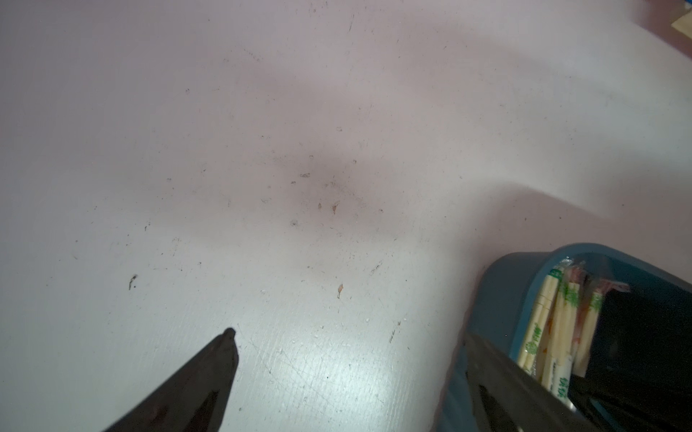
* **lens-to-surface at (621,314) distance:** 19.3 cm.
* **farther of the surface at (484,371) and the surface at (245,128):** The surface at (245,128).
* **depth reading for the surface at (447,215):** 20.7 cm.
* **viewer distance to the surface at (614,381):** 18.1 cm.
